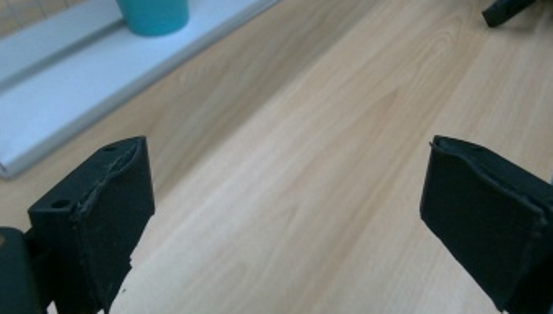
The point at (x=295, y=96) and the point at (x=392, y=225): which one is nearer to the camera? the point at (x=392, y=225)
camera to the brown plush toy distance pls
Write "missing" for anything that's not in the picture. missing
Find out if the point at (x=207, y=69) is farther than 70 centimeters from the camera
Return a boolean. false
